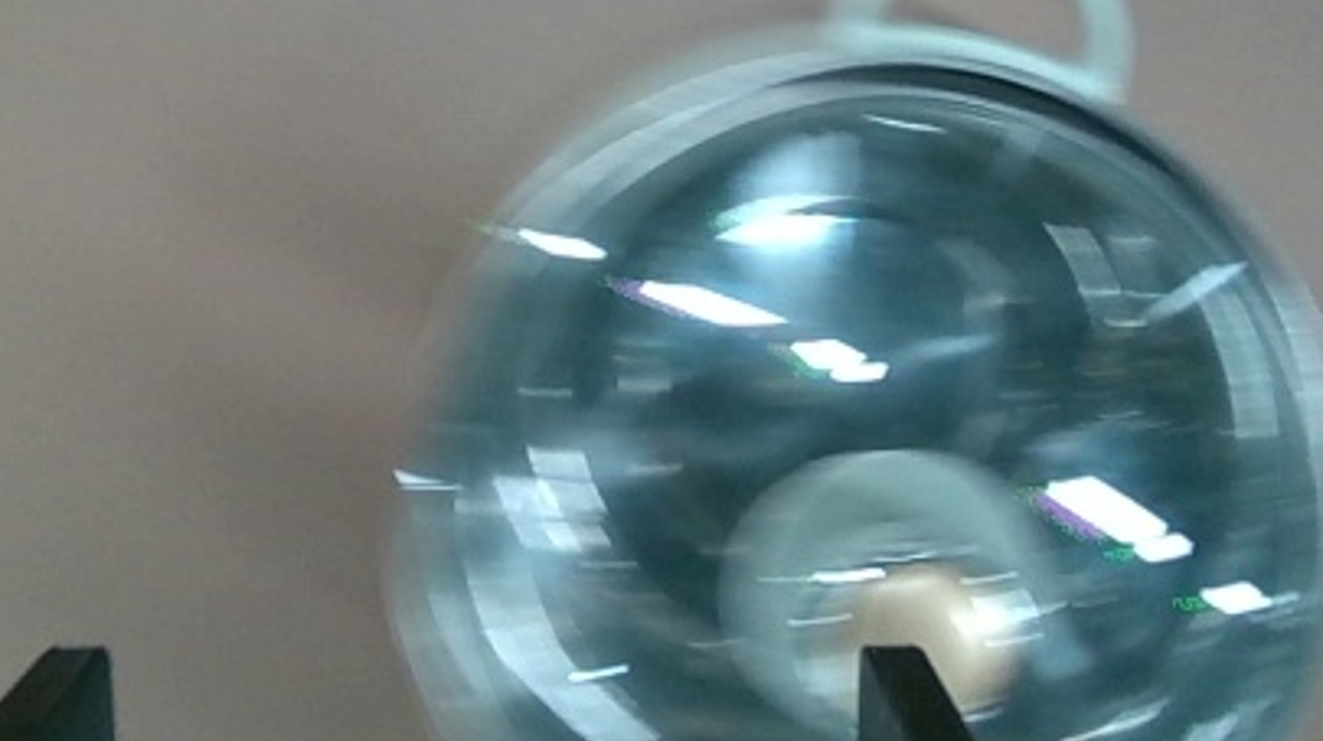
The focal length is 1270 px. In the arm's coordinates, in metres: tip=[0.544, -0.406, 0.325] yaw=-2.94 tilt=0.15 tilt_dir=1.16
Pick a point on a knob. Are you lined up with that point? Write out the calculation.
Knob: at (945, 621)
Spot straight below the gripper: (587, 286)
Gap right in the picture ≈ 0.086 m
Gap up in the picture ≈ -0.064 m
Picture right, in the arm's axes = (cos(yaw), sin(yaw)) = (cos(-2.94), sin(-2.94)) = (-0.980, -0.200)
Picture up, in the arm's axes = (-sin(yaw), cos(yaw)) = (0.200, -0.980)
Move = gap right · picture right + gap up · picture up = 0.086 · (-0.980, -0.200) + (-0.064) · (0.200, -0.980) = (-0.097, 0.046) m
Goal = tip + move = (0.544, -0.406) + (-0.097, 0.046) = (0.447, -0.360) m
Length of the move = √((-0.097)² + 0.046²) = 0.107 m
Lined up (within 0.02 m)? 0.107 ≥ 0.02, so no
